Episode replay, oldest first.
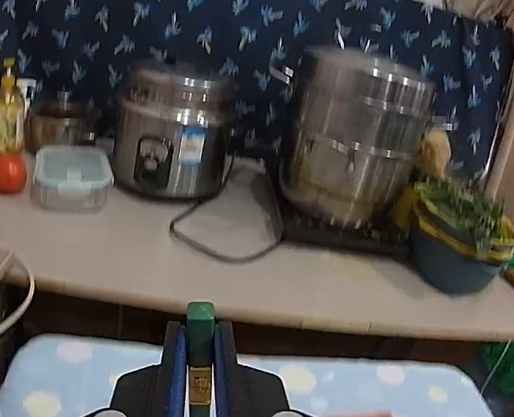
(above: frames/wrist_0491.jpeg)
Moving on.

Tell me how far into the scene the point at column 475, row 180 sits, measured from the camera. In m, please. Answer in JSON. {"result_m": 1.129}
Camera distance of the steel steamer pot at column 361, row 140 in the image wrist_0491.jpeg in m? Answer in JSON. {"result_m": 0.797}
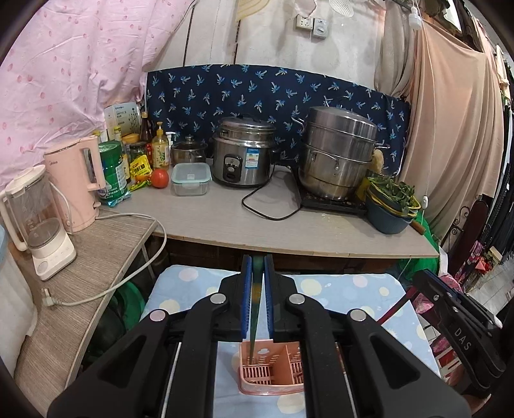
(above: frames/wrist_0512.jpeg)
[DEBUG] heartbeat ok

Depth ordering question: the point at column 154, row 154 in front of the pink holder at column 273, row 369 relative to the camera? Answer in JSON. {"result": false}
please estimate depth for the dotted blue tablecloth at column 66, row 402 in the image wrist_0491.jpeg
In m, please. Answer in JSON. {"result_m": 0.468}
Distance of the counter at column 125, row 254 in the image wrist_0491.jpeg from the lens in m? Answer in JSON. {"result_m": 0.715}
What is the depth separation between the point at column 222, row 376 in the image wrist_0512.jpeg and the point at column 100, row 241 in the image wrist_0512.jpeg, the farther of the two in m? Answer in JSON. {"result_m": 0.135}
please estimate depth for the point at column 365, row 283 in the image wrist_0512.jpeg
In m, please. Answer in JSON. {"result_m": 0.464}
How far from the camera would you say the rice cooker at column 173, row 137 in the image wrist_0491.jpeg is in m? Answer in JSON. {"result_m": 0.844}
